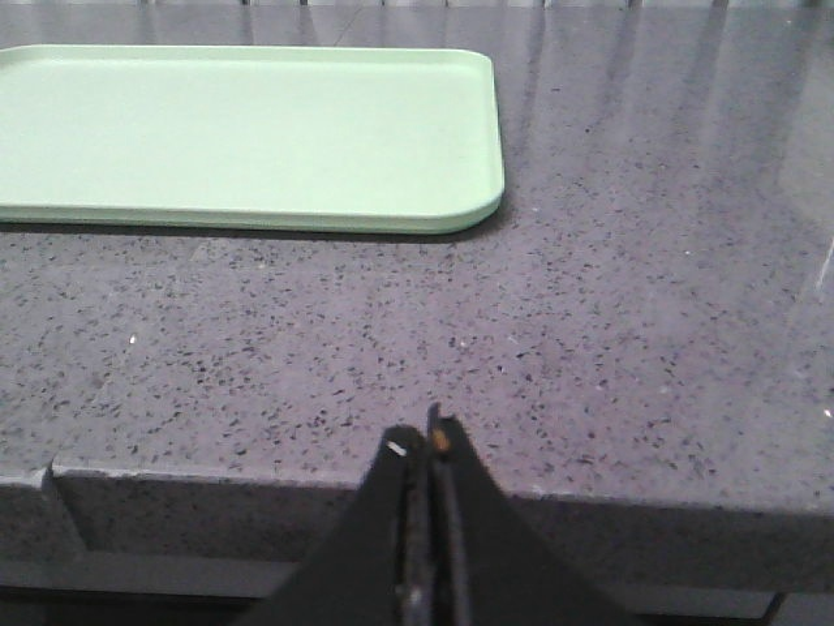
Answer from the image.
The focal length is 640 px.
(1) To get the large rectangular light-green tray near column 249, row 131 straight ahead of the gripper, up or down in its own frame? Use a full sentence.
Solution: For pointing at the large rectangular light-green tray near column 249, row 131, the required vertical shift in gripper coordinates is up.
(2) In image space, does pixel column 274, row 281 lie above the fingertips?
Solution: Yes.
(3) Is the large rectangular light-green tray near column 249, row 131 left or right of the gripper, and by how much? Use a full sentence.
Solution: The left-right offset of the large rectangular light-green tray near column 249, row 131 with respect to the end effector is 10.1 cm to the left.
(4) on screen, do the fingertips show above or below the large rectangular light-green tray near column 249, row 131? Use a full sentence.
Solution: The fingertips appear below the large rectangular light-green tray near column 249, row 131 in the shot.
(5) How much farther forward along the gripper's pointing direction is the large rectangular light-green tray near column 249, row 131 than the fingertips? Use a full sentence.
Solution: Moving straight along its axis, the tool tip reaches the level of the large rectangular light-green tray near column 249, row 131 after 28.9 cm.
